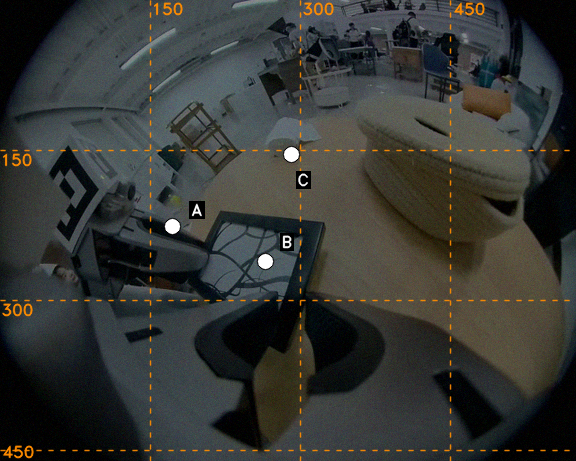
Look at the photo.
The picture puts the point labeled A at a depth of 14.0cm.
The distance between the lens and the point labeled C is 27.4cm.
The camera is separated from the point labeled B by 12.5cm.
